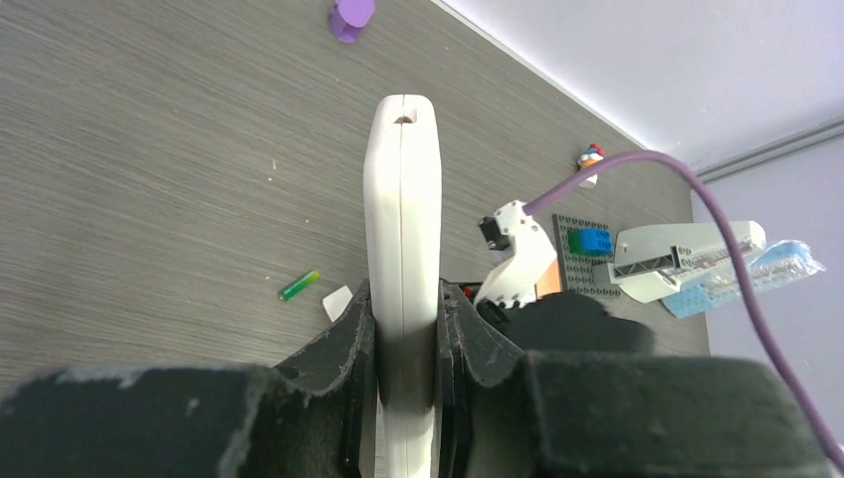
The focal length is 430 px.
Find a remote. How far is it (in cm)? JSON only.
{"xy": [403, 199], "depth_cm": 8.7}
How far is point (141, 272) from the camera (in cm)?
35.6
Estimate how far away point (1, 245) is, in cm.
31.2
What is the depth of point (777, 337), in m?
0.772
